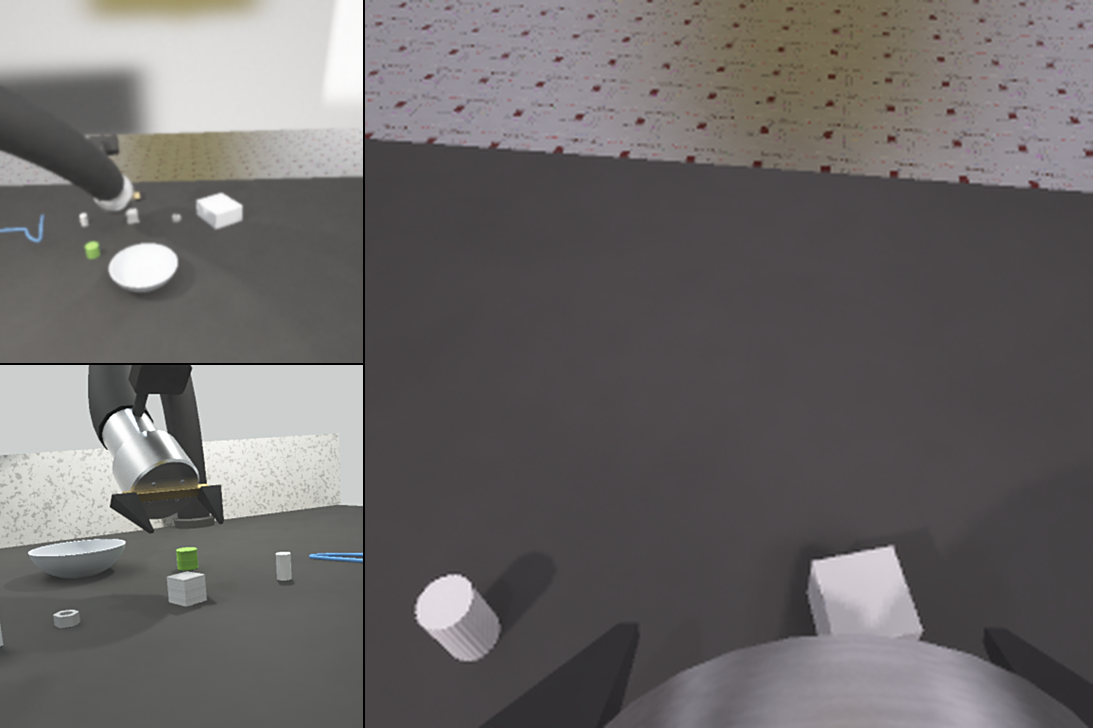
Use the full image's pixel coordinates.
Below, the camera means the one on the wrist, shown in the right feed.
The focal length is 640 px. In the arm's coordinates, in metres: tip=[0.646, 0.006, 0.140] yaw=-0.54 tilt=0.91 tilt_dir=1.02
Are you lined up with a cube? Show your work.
Cube: pixel (861, 595)
Going straight down, the gripper lands at: (795, 710)
Gap right in the image ≈ 0.018 m
Gap up in the image ≈ 0.025 m
Image right, in the arm's axes = (cos(yaw), sin(yaw)) = (cos(-0.54), sin(-0.54)) = (0.858, -0.514)
Image up, in the arm's axes = (-sin(yaw), cos(yaw)) = (0.514, 0.858)
Move = gap right × image right + gap up × image up = 0.018 × (0.858, -0.514) + 0.025 × (0.514, 0.858) = (0.028, 0.012) m
New position = tip + move = (0.646, 0.006) + (0.028, 0.012) = (0.674, 0.018) m
Distance to move = √(0.028² + 0.012²) = 0.030 m
Lined up (within 0.02 m)? 0.030 ≥ 0.02, so no
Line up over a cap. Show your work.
Cap: pixel (457, 618)
Going straight down, the gripper lands at: (795, 710)
Gap right in the image ≈ -0.098 m
Gap up in the image ≈ 0.015 m
Image right, in the arm's axes = (cos(yaw), sin(yaw)) = (cos(-0.54), sin(-0.54)) = (0.858, -0.514)
Image up, in the arm's axes = (-sin(yaw), cos(yaw)) = (0.514, 0.858)
Move = gap right × image right + gap up × image up = -0.098 × (0.858, -0.514) + 0.015 × (0.514, 0.858) = (-0.076, 0.063) m
New position = tip + move = (0.646, 0.006) + (-0.076, 0.063) = (0.570, 0.069) m
Distance to move = √((-0.076)² + 0.063²) = 0.099 m
Lined up already (within 0.02 m)? 0.099 ≥ 0.02, so no
